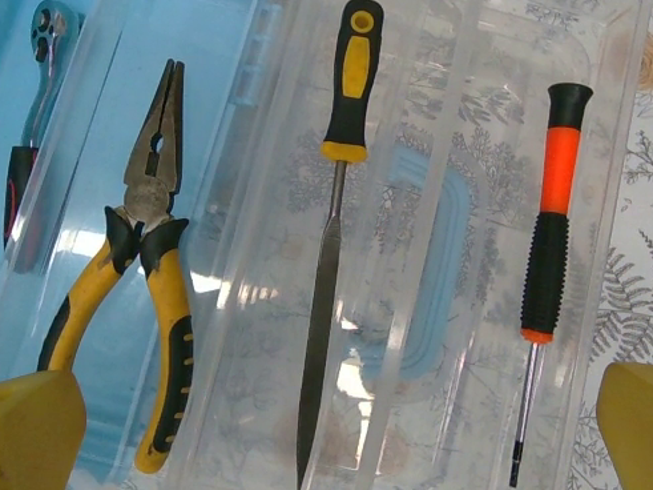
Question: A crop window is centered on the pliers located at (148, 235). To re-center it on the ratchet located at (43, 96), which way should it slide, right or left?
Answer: left

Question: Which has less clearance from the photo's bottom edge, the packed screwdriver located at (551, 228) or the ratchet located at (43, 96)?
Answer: the packed screwdriver

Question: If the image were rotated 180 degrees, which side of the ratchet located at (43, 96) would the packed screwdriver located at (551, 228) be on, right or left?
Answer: left

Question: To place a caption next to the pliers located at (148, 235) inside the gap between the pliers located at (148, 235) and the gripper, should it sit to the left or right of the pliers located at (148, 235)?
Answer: right

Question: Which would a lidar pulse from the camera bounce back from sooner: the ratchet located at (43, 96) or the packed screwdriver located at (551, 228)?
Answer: the packed screwdriver

